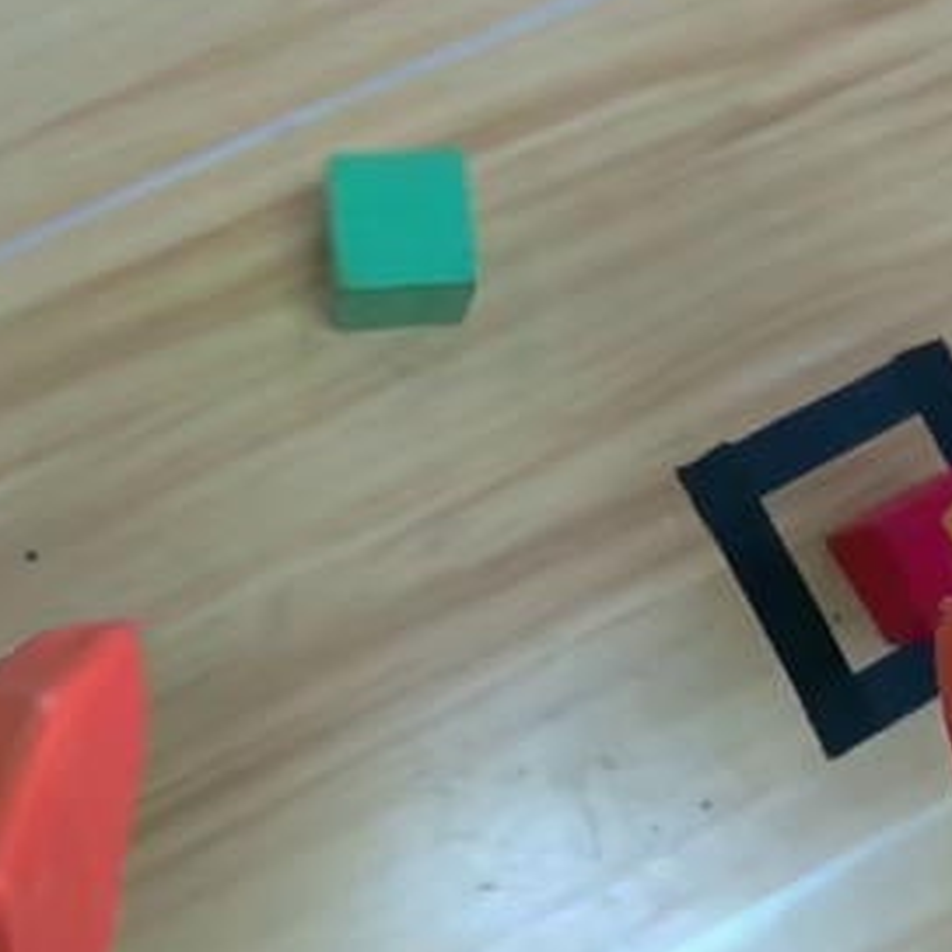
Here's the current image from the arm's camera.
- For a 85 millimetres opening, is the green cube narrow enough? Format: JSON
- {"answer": true}
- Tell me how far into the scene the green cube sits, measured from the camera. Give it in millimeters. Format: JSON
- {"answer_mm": 392}
